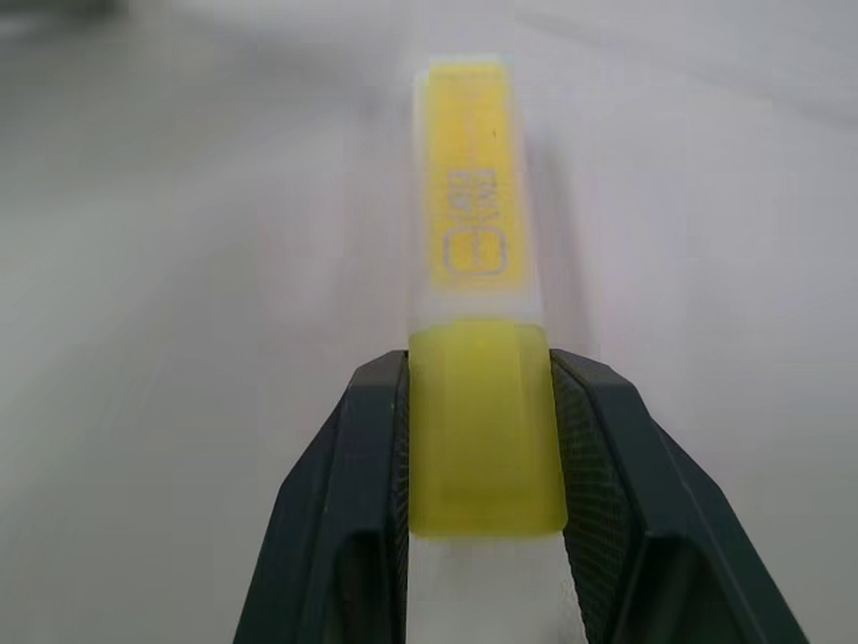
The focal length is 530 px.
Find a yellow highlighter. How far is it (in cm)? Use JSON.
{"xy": [484, 452], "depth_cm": 7.9}
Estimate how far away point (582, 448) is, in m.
0.072
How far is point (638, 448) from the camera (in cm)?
6.5
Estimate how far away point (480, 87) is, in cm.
11.8
